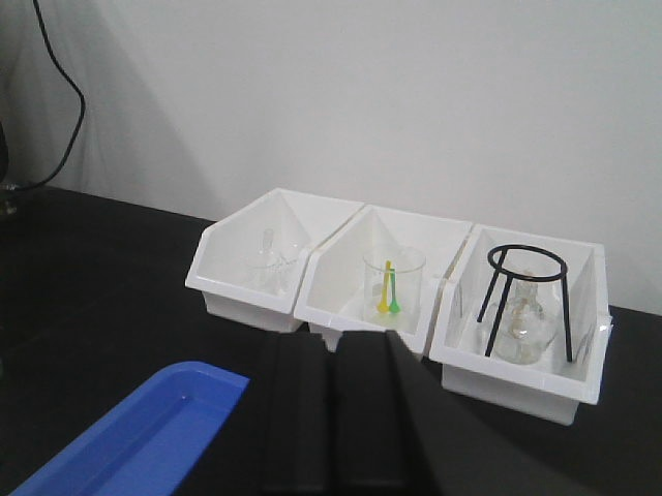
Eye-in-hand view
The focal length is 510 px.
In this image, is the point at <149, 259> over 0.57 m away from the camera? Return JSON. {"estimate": true}
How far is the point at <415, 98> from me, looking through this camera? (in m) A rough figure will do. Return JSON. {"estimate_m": 0.73}
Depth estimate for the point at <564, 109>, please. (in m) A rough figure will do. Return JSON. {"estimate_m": 0.66}
